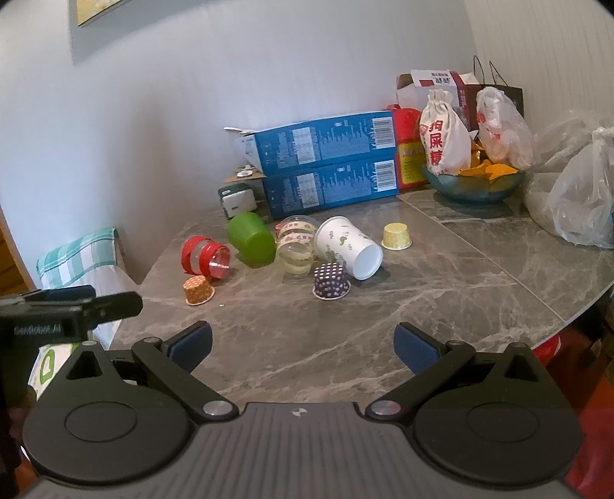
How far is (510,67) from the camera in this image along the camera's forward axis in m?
0.597

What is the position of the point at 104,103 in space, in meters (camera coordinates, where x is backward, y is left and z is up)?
(-0.665, 0.637, 0.488)

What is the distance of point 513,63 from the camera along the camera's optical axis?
1.896ft

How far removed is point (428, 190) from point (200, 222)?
0.619 metres

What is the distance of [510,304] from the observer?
0.260 meters

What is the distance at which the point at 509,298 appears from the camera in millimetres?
269

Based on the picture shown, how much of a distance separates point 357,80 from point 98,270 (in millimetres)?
1012

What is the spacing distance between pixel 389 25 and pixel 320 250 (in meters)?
0.825

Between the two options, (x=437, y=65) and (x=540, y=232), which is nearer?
(x=540, y=232)

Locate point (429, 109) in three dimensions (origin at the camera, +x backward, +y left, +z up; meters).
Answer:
(-0.509, -0.270, 0.308)

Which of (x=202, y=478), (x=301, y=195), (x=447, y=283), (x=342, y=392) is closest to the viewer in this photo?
(x=202, y=478)

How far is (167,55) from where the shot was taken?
25.20 inches

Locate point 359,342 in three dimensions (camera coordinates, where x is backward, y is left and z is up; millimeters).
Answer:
(-280, -58, -89)

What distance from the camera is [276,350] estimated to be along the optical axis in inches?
11.55

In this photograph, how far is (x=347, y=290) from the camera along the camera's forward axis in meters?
0.359

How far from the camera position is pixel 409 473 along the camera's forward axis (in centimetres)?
3.6

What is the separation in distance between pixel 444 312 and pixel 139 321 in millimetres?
429

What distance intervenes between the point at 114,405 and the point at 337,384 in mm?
222

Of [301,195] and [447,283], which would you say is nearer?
[447,283]

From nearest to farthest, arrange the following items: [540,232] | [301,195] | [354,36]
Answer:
[540,232]
[301,195]
[354,36]

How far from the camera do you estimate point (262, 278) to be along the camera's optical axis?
0.433m

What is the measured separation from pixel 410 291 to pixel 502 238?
0.207 m

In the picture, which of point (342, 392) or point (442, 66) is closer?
point (342, 392)
